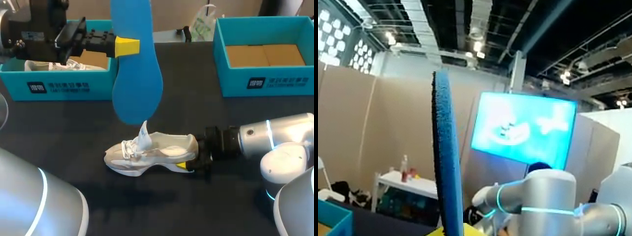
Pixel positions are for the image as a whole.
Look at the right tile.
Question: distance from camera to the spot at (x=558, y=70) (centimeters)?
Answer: 654.4cm

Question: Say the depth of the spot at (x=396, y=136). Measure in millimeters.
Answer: 2461mm

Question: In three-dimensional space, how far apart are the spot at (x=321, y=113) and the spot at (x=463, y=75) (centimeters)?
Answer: 591.4cm

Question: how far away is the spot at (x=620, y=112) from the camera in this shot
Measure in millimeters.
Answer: 2755mm

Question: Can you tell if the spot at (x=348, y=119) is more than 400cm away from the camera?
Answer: no

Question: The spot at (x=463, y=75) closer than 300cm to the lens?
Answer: no

